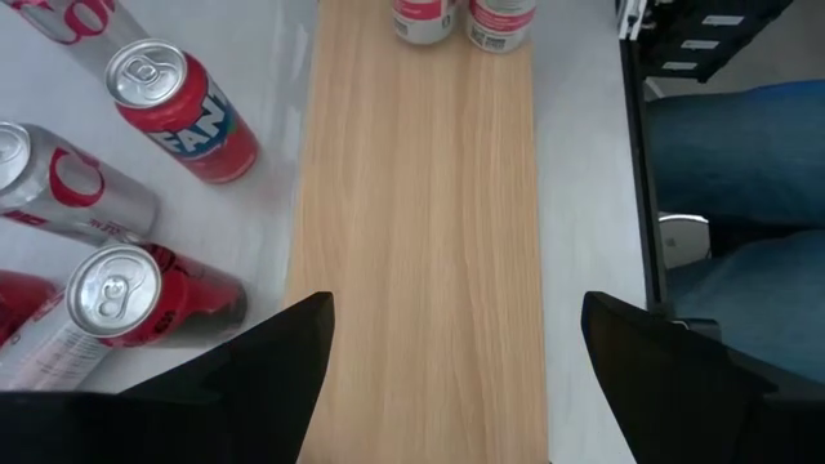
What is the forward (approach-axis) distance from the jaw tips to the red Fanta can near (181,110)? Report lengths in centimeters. 19.7
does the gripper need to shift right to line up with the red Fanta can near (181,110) No.
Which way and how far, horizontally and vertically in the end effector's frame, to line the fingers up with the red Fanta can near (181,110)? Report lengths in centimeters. left 17.1, up 4.0
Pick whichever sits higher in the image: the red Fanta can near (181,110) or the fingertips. The red Fanta can near (181,110).
